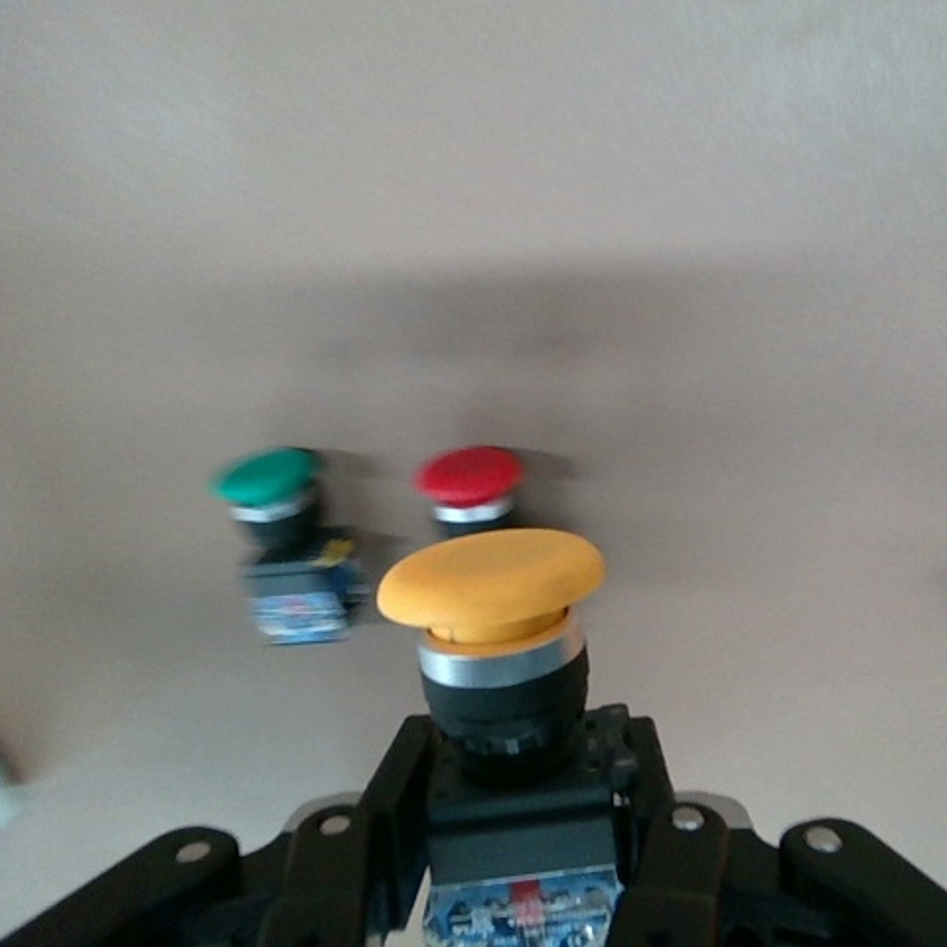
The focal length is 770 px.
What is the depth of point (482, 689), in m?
0.124
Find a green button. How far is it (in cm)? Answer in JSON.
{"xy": [265, 478], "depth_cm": 29.6}
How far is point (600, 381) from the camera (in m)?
0.286
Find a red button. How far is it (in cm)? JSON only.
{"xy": [470, 474], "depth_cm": 28.4}
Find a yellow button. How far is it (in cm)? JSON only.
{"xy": [498, 586], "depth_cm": 12.4}
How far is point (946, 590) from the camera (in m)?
0.295
